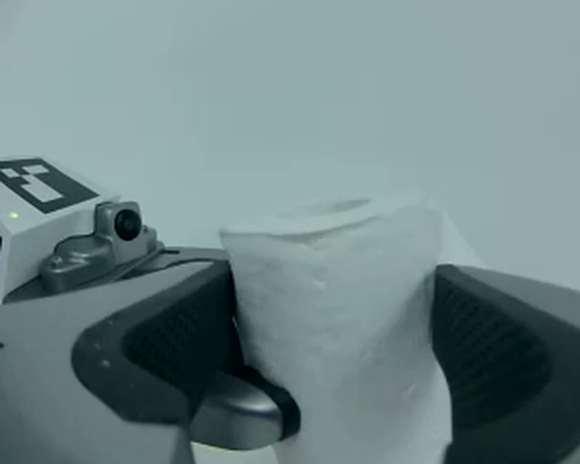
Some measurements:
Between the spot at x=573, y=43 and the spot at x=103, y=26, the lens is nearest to the spot at x=573, y=43.
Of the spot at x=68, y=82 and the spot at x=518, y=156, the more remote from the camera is the spot at x=68, y=82.
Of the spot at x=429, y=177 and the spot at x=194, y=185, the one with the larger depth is the spot at x=194, y=185.
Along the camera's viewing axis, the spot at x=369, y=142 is 48.1 cm out.
